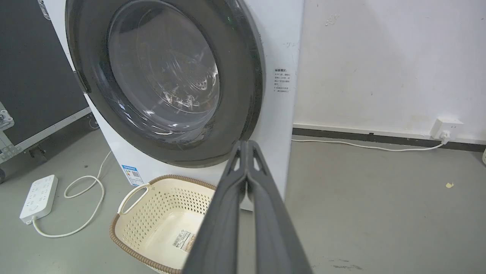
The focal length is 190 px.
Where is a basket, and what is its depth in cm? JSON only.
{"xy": [154, 229], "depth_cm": 61.6}
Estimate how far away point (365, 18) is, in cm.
68.8
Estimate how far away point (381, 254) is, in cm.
51.7
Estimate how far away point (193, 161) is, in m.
0.506
